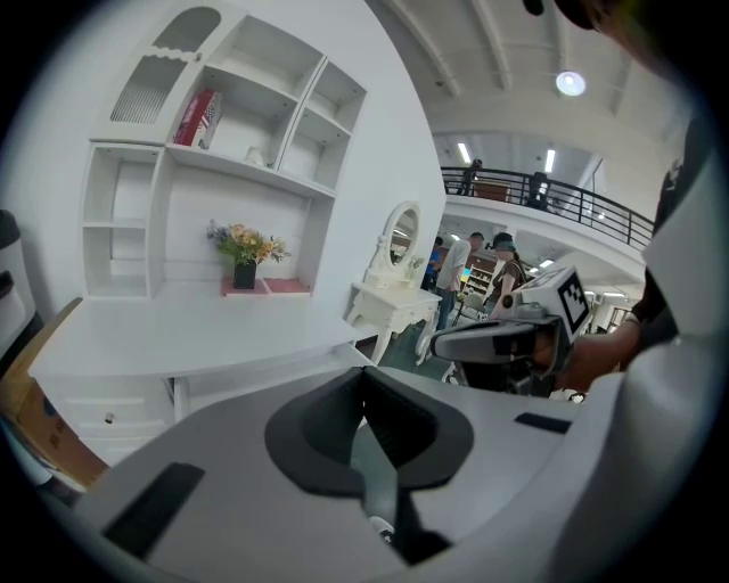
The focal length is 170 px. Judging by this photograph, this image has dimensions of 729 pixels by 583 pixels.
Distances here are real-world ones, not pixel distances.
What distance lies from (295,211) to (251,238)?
0.430m

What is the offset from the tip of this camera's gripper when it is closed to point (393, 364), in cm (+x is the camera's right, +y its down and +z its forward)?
(32.3, 79.2, 164.8)

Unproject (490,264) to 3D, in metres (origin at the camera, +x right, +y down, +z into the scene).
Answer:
(3.779, -0.673, 4.407)

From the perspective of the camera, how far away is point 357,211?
3.923 ft

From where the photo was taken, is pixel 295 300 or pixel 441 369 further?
pixel 441 369

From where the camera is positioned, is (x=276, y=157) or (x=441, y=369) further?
(x=441, y=369)

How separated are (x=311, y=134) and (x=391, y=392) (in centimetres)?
109.7

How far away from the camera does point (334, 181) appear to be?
0.744 metres

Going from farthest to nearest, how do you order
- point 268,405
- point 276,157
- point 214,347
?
point 276,157 > point 214,347 > point 268,405

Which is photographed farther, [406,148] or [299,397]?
[406,148]

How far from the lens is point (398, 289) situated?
1612 mm

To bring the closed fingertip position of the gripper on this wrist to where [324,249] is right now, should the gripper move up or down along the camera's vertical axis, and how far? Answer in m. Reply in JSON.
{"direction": "up", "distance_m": 0.240}

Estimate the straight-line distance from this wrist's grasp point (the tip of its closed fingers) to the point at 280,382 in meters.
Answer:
0.509

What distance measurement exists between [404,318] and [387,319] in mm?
189

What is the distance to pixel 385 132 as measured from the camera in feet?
3.552

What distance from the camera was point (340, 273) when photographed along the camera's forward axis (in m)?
1.297

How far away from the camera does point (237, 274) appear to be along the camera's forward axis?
634 mm

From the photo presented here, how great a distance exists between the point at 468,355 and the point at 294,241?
1001 mm

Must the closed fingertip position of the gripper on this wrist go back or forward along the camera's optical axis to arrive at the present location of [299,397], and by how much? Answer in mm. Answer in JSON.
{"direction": "back", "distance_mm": 43}

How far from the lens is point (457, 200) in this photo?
3781mm

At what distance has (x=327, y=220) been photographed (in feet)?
2.622

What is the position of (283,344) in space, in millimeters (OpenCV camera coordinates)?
(-231, 166, 457)

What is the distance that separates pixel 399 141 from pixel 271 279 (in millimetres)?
1510

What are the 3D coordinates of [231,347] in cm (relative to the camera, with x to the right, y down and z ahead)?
(-34.1, 15.8, 36.9)

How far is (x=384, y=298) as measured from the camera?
123.6cm

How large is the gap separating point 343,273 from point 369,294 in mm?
258

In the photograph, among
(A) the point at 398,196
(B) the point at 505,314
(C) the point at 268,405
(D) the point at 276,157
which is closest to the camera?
(C) the point at 268,405
